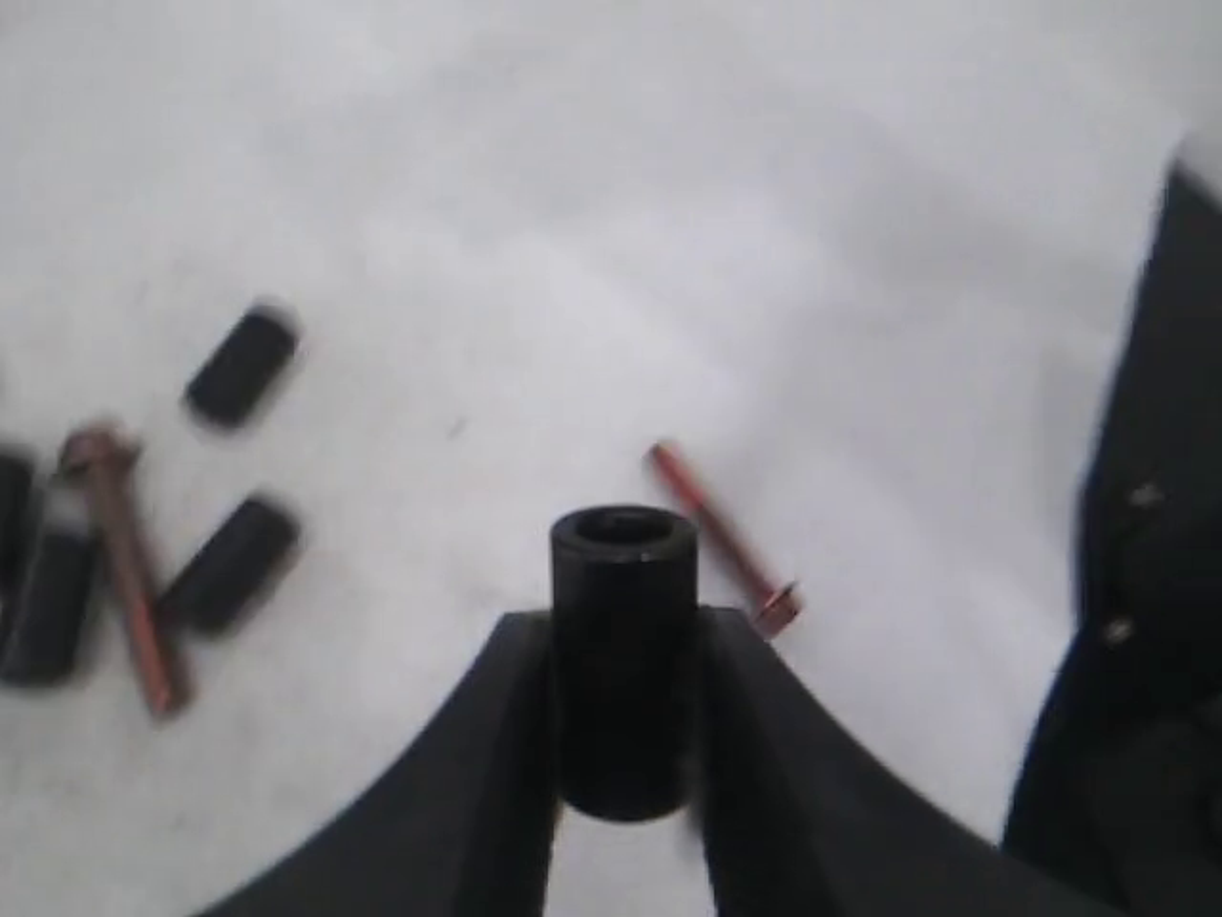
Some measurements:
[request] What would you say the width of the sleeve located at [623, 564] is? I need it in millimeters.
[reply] 15 mm
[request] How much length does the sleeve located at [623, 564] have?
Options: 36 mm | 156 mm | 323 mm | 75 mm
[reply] 36 mm
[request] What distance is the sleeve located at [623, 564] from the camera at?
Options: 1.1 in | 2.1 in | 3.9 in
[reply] 3.9 in
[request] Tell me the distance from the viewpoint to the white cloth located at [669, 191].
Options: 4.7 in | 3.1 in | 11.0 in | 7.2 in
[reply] 11.0 in
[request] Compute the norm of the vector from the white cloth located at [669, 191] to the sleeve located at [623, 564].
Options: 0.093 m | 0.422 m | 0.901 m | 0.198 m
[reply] 0.198 m
